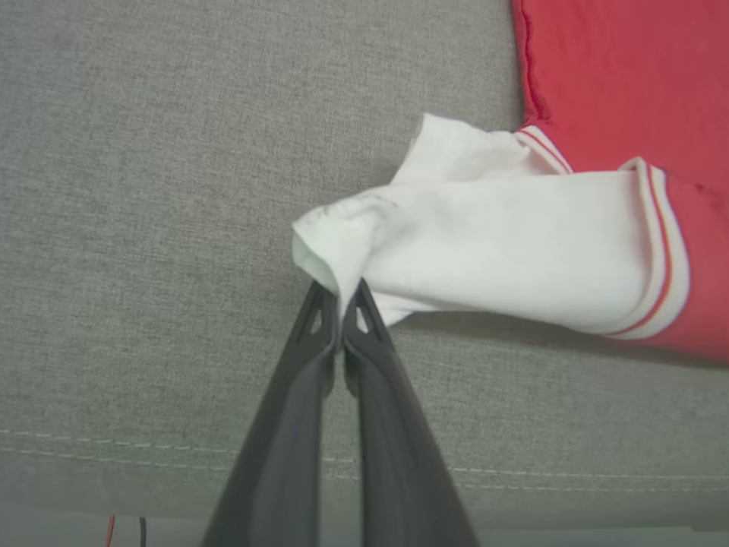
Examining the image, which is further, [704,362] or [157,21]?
[704,362]

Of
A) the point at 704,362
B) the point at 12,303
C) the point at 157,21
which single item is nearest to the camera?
the point at 12,303

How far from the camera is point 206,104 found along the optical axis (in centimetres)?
14.2

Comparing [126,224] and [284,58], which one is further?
[284,58]

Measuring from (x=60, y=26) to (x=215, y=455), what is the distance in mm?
186

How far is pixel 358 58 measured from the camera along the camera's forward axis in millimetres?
167

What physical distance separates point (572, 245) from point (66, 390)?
17.7cm

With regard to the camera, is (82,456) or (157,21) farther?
(157,21)

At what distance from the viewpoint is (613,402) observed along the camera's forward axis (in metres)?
0.160

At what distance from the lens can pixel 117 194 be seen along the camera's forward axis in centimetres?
12.5

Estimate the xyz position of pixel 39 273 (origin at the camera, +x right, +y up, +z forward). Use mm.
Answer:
(-112, 0, 114)

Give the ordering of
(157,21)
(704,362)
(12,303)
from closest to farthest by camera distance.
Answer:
(12,303) < (157,21) < (704,362)

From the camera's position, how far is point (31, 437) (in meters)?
0.113

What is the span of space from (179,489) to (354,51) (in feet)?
0.640

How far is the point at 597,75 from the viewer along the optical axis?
0.203m

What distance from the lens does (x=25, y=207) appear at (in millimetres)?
116

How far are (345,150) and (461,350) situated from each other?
0.093m

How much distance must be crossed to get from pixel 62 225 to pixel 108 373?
55mm

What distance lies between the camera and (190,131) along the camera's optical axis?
0.138 m

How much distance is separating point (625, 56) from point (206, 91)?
0.229 m

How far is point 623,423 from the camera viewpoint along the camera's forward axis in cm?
16.0

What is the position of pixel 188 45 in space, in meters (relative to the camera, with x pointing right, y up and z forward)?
(-0.076, 0.099, 0.148)

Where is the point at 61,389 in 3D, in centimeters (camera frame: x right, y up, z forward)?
(-10.2, -4.0, 11.4)
